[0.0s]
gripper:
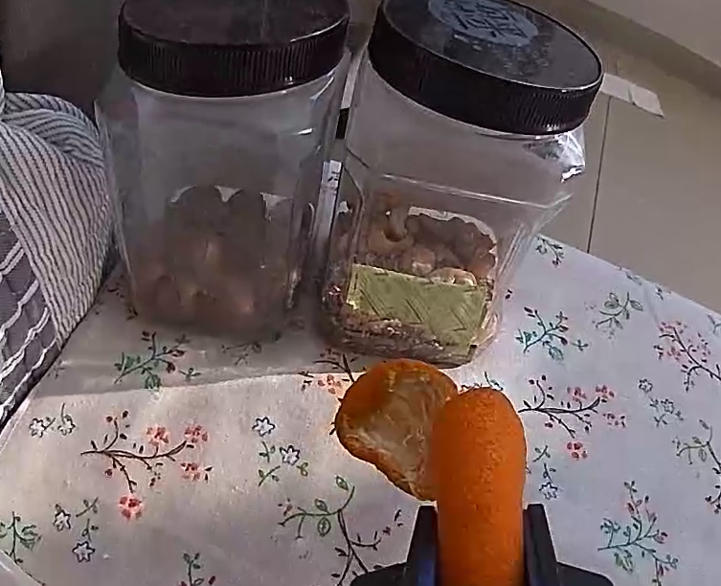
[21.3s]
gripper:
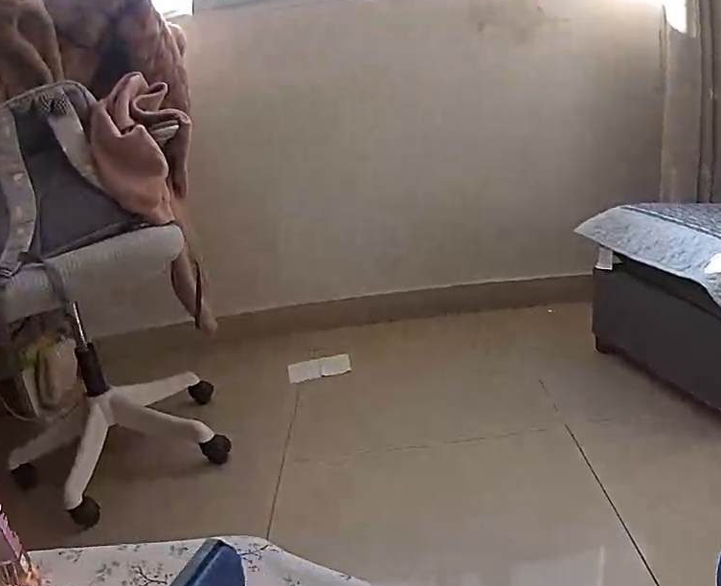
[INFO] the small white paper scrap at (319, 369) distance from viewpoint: 62.4 inches
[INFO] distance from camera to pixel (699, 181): 57.0 inches
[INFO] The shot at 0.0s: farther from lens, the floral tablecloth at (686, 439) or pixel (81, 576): the floral tablecloth at (686, 439)
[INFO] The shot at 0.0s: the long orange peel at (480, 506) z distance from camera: 3.8 inches
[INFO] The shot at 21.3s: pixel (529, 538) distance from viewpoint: 32.8 inches
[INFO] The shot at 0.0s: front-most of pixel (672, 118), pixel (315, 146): pixel (315, 146)
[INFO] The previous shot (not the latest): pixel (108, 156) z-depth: 8.8 inches
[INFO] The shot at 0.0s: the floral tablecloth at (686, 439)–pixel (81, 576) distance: 12.4 inches
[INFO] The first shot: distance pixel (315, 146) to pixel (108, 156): 3.4 inches
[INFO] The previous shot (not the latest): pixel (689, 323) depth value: 13.7 inches
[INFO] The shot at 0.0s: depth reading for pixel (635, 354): 12.7 inches
